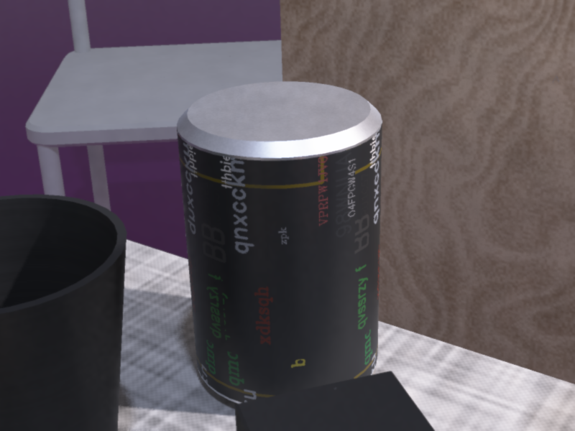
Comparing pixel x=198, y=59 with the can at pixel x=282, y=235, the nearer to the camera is the can at pixel x=282, y=235.
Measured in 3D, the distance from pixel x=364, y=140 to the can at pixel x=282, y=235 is 4 cm.
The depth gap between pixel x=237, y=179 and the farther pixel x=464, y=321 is 28 cm.
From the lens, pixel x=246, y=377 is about 33 cm away.
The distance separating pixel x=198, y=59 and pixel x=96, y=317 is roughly 128 cm.
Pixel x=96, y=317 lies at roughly 27 cm from the camera.
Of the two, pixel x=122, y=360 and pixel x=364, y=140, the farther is pixel x=122, y=360.
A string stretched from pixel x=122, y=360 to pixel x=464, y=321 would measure 27 cm.
